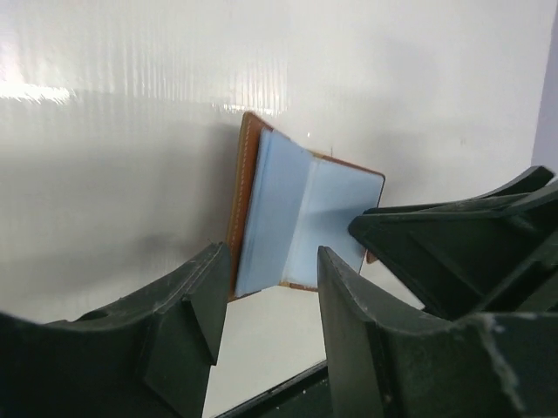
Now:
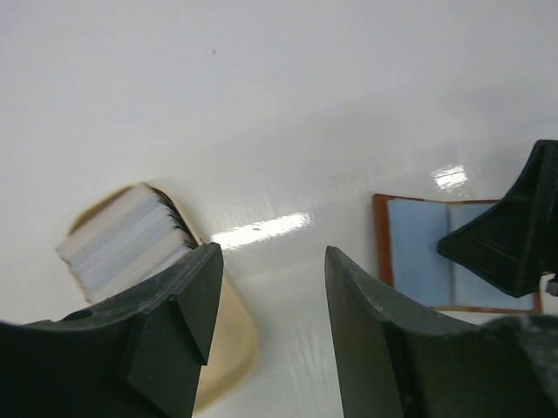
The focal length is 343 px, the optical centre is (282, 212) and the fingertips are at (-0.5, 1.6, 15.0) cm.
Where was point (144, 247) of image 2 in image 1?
out of view
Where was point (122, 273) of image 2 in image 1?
out of view
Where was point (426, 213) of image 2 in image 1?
[296, 161]
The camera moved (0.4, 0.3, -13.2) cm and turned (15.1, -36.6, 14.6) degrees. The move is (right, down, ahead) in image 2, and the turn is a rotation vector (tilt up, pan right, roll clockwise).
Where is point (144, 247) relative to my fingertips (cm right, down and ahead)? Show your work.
Same point in image 1: out of view, so can't triangulate
Depth by eye ≈ 26.1 cm
Right of the camera = (x − centre x) × depth ÷ focal length = (144 − 282) × 26.1 ÷ 343 = -10.5 cm
Down from the camera = (y − centre y) × depth ÷ focal length = (247 − 212) × 26.1 ÷ 343 = 2.7 cm
From the fingertips = (right, down, depth) − fingertips = (-10.5, 2.7, 26.1) − (-0.5, 1.6, 15.0) = (-10.0, 1.1, 11.1) cm
Would closing now pinch that exact spot? no
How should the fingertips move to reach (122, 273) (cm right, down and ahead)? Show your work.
Same point in image 1: out of view, so can't triangulate
Depth by eye ≈ 25.8 cm
Right of the camera ≈ -12.2 cm
Down from the camera ≈ 4.7 cm
From the fingertips = (right, down, depth) − fingertips = (-12.2, 4.7, 25.8) − (-0.5, 1.6, 15.0) = (-11.7, 3.1, 10.8) cm
Would closing now pinch that exact spot? no
